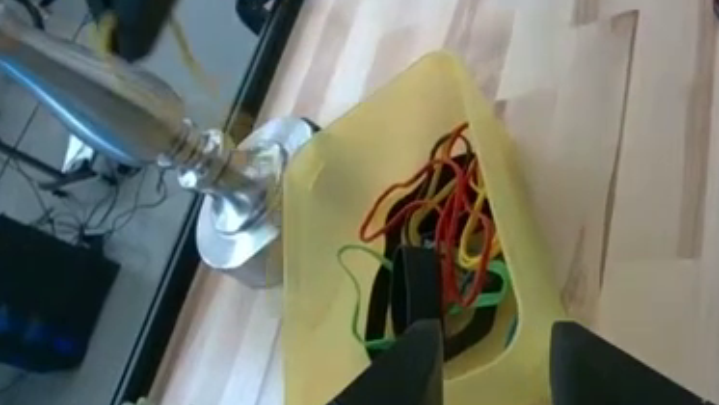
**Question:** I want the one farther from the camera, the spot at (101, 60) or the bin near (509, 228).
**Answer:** the spot at (101, 60)

